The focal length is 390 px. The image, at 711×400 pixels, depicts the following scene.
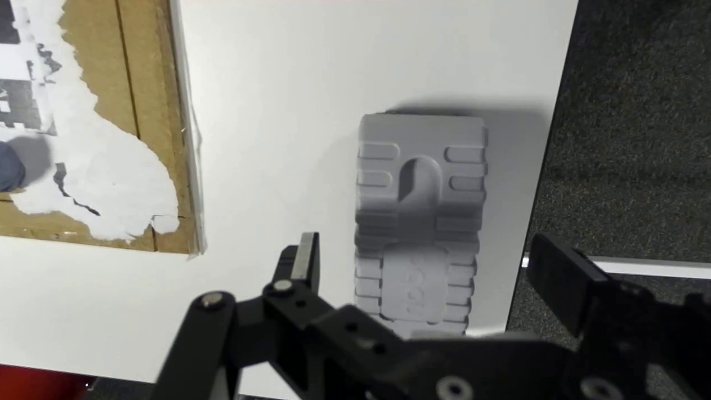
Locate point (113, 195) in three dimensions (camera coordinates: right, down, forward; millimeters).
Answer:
(-147, -3, 232)

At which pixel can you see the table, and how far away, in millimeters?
(271,167), 218 millimeters

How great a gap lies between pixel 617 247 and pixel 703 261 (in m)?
0.21

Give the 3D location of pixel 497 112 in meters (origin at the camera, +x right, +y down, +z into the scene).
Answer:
(0.071, -0.044, 0.195)

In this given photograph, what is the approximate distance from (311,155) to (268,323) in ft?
0.40

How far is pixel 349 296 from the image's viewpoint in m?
0.24

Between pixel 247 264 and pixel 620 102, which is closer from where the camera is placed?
pixel 247 264

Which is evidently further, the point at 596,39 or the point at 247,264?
the point at 596,39

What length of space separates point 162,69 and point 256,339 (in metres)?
0.16

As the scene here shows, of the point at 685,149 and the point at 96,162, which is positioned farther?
the point at 685,149

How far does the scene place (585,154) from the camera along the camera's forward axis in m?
0.92

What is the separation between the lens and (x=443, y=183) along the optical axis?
6.19 inches

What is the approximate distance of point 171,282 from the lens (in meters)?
0.26

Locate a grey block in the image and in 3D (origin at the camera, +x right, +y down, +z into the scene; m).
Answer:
(419, 217), at (0.027, 0.007, 0.163)

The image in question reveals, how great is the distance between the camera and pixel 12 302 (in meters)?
0.28

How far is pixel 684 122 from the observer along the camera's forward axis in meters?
0.87

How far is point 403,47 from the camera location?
7.42 inches

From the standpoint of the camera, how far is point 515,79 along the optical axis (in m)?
0.19

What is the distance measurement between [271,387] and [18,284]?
0.19 m
